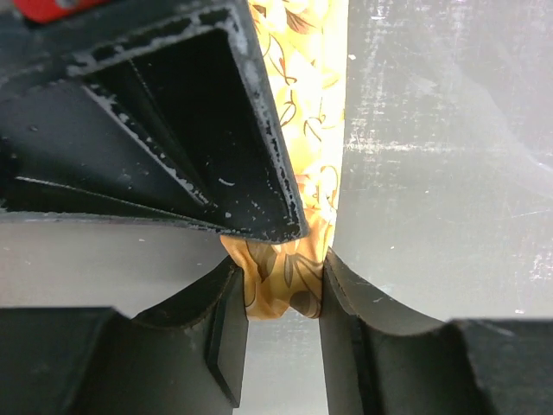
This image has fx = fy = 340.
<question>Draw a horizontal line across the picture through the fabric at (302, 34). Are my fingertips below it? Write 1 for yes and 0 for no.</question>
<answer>1</answer>
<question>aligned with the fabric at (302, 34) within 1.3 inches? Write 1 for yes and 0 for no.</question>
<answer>0</answer>
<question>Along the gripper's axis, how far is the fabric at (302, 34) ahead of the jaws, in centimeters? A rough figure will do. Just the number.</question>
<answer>3</answer>
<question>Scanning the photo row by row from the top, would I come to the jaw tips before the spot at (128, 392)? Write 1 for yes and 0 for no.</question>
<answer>1</answer>
